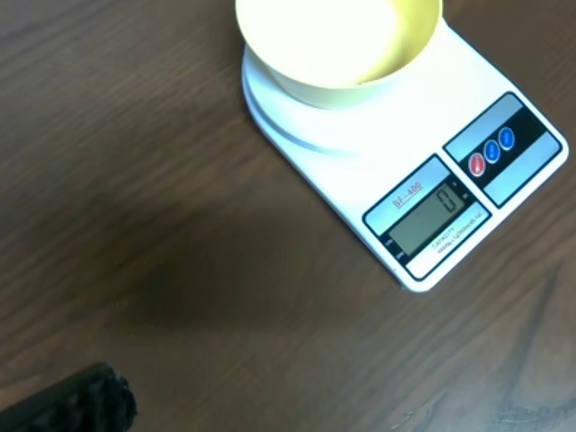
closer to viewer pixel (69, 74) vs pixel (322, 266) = Pixel (322, 266)
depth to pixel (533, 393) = 266 millimeters
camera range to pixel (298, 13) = 314 millimeters
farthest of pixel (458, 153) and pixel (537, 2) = Pixel (537, 2)
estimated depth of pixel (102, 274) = 325 millimeters
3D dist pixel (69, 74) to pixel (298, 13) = 183 millimeters
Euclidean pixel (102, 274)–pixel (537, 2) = 382 millimeters
